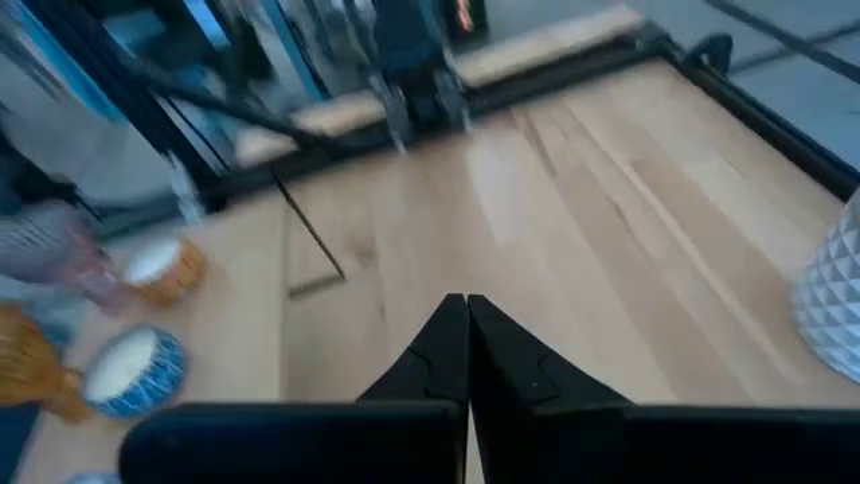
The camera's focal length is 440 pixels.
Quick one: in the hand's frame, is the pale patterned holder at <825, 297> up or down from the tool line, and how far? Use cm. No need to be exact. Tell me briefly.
The gripper should go 10 centimeters down.

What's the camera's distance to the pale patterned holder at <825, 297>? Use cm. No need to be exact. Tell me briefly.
Close to 32 centimeters.

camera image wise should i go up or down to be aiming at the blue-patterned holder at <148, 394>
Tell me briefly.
In the picture, down.

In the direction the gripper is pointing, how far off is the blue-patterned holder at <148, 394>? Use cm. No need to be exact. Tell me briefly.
Around 14 centimeters forward.

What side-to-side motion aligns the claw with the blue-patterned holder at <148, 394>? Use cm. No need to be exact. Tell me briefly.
20 centimeters left, more or less.

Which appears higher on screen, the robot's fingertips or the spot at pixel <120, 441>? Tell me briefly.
The robot's fingertips are higher in the 2D image.

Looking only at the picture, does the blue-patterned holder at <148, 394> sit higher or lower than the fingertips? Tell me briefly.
The blue-patterned holder at <148, 394> is lower in the picture.

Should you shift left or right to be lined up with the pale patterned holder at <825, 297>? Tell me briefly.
Right, no doubt.

